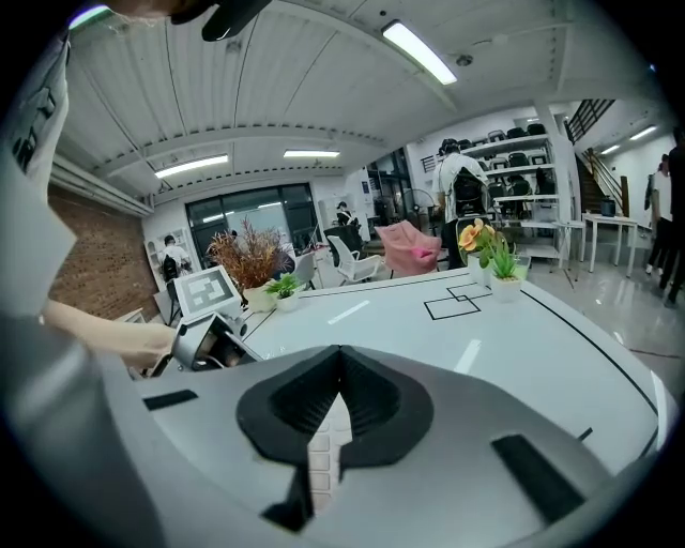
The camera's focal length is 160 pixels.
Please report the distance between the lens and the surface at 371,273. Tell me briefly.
1.73 m from the camera.
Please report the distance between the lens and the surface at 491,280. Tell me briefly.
0.26 m from the camera.
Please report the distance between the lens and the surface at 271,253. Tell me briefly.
0.41 m from the camera.
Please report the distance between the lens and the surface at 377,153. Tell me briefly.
3.45 m from the camera.
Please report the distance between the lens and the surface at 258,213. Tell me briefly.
3.89 m from the camera.
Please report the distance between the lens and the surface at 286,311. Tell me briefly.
0.42 m from the camera.
